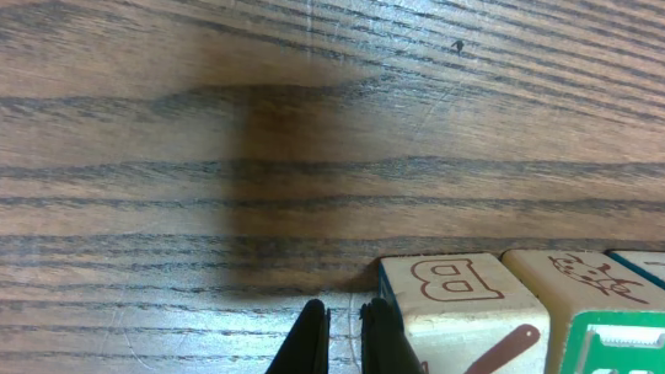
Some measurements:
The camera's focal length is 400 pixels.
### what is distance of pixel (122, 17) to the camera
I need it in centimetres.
Approximately 9.0 cm.

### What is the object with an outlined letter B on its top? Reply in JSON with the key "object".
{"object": "toy block"}

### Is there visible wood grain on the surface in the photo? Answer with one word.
Yes

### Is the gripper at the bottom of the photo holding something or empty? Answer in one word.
Empty

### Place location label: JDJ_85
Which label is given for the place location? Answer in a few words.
JDJ_85

